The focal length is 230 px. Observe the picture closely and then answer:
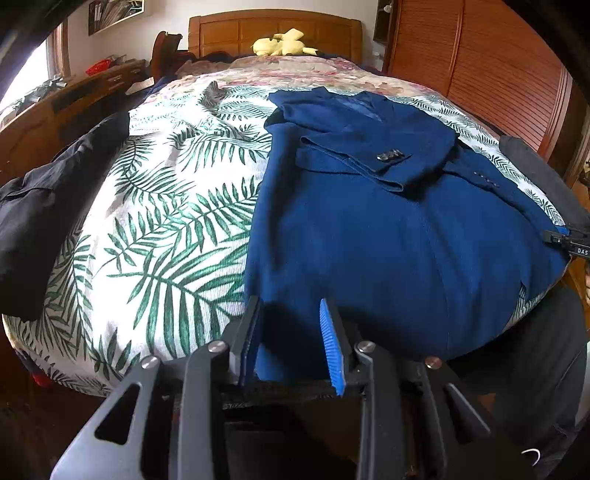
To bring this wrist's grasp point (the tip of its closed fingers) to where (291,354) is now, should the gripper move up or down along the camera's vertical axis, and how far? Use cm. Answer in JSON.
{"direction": "down", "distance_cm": 2.1}

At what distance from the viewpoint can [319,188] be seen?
190 millimetres

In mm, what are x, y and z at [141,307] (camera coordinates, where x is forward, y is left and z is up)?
(118, 97, -39)

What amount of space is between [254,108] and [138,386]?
50.0 cm

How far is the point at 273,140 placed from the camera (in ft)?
0.747

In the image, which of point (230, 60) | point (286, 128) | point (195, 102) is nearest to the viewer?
point (286, 128)

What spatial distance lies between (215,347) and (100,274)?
133mm

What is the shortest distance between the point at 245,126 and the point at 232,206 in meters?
0.227

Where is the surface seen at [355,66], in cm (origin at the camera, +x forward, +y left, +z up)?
(126.4, -47.5, 135.4)

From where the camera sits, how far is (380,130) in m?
0.307

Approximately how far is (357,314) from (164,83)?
1333mm

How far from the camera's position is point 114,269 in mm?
131

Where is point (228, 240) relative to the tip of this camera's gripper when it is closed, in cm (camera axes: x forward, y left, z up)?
(1.9, 4.3, 3.9)

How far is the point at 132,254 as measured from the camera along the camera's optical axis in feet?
0.459

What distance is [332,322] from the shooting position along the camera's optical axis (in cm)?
9.3

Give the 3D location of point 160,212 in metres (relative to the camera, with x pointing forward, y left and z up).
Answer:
(0.175, 0.117, 0.030)

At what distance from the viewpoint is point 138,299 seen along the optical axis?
121 millimetres

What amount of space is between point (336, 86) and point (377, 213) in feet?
2.549

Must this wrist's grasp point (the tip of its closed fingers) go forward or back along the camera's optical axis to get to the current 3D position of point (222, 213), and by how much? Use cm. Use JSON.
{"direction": "forward", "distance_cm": 3.7}

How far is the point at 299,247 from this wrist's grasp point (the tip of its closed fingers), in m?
0.037

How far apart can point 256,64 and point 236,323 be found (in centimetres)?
158.7

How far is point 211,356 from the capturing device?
2.68 inches

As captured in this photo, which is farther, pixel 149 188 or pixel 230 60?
pixel 230 60

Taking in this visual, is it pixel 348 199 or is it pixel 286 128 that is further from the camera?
pixel 286 128

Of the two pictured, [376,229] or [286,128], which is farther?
[286,128]

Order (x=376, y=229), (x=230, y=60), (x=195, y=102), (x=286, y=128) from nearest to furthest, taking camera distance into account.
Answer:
(x=376, y=229)
(x=286, y=128)
(x=195, y=102)
(x=230, y=60)

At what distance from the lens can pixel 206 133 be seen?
0.296m
